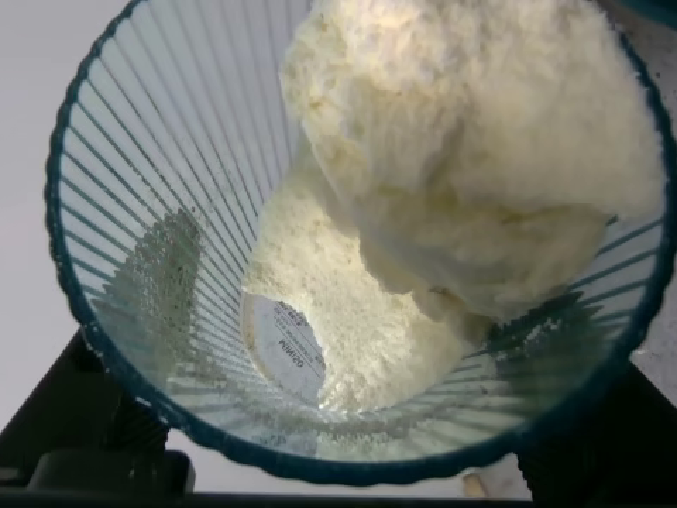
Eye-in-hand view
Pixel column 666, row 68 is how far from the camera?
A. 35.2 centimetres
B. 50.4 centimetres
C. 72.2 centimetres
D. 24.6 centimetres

D

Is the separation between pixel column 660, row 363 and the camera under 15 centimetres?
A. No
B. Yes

A

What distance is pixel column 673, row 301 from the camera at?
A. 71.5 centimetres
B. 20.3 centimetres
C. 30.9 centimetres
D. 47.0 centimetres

C

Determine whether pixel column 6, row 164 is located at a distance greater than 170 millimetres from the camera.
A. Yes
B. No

A

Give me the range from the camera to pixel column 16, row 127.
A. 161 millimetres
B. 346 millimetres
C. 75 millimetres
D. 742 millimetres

B

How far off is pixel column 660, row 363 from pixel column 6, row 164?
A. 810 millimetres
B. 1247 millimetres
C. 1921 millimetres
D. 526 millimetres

D

